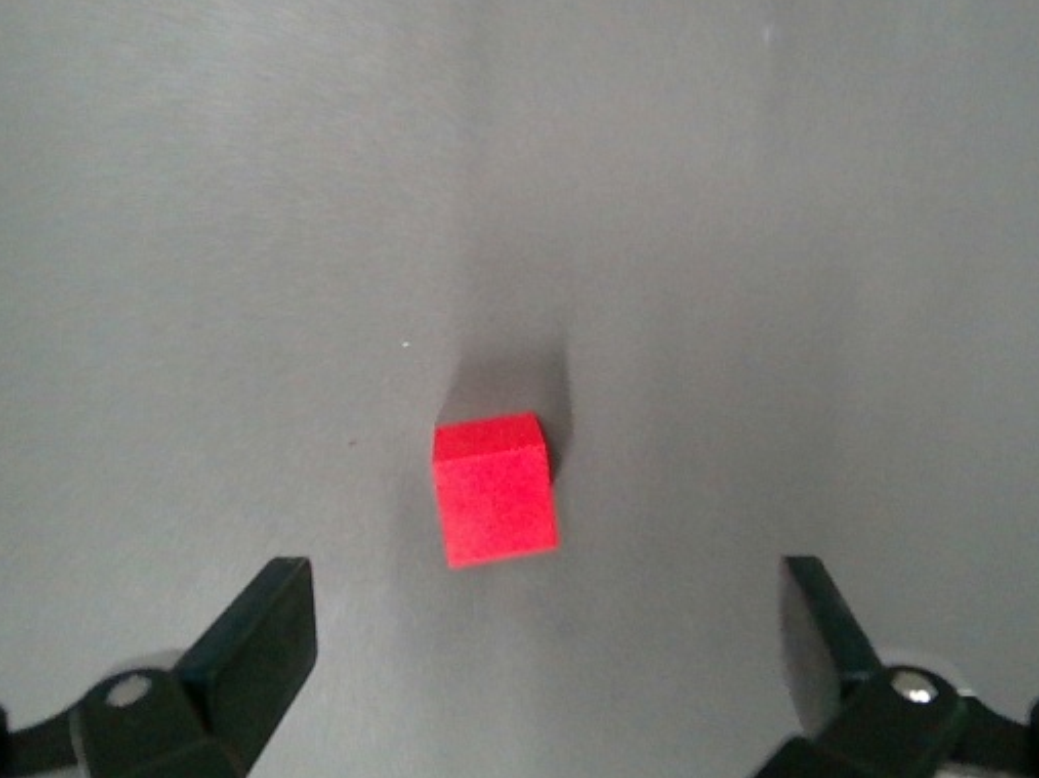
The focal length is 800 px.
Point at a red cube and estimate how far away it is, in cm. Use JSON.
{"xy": [488, 461], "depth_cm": 23.5}
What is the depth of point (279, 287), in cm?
25.4
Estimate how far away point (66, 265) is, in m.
0.243
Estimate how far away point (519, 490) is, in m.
0.238
